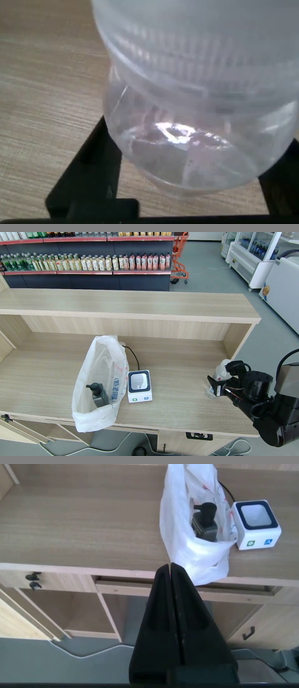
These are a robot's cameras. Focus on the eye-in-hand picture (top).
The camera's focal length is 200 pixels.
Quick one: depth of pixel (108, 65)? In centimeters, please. Approx. 26.3cm
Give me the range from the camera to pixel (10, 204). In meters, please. Approx. 0.209m
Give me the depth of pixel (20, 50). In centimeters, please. Approx. 28.2cm
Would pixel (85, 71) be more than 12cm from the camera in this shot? Yes
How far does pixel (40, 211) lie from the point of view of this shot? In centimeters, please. Approx. 20.4cm
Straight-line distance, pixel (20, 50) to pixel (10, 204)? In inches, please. Approx. 7.5in
